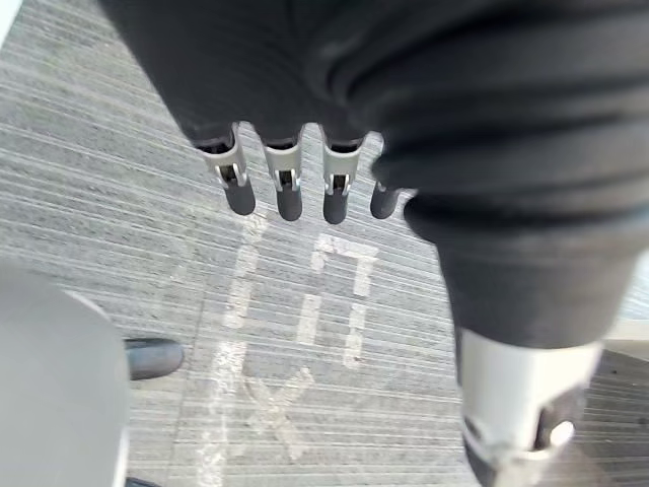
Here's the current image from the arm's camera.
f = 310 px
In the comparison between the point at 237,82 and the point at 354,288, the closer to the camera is the point at 237,82.
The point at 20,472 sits 128 mm from the camera.
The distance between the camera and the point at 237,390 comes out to 600 mm.
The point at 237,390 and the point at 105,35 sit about 786 mm from each other.
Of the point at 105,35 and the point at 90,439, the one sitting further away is the point at 105,35.
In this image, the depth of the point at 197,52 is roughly 68 mm.
